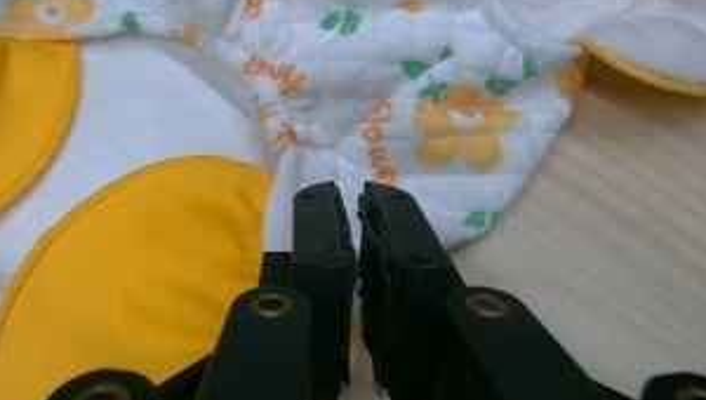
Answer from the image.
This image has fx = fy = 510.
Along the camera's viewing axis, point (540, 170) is 15 centimeters out.
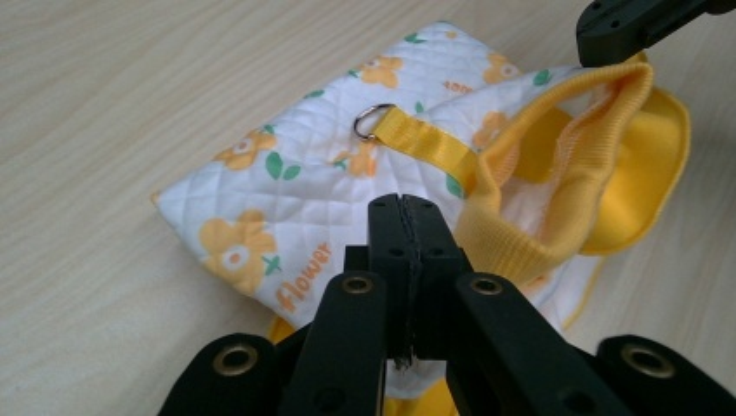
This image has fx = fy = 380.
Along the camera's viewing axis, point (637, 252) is 21 centimeters out.
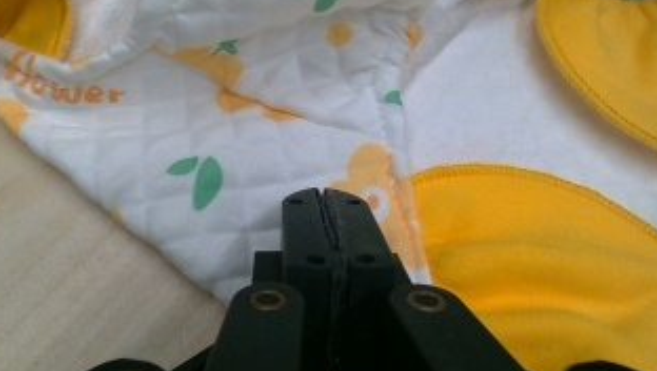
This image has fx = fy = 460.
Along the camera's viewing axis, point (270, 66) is 11 centimeters out.
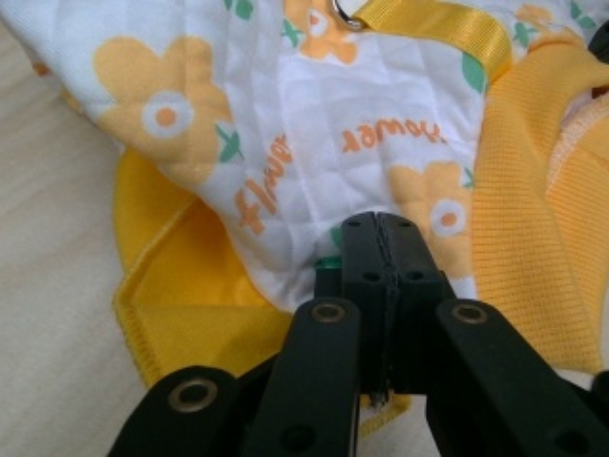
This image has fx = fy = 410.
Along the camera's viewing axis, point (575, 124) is 10 centimeters out.
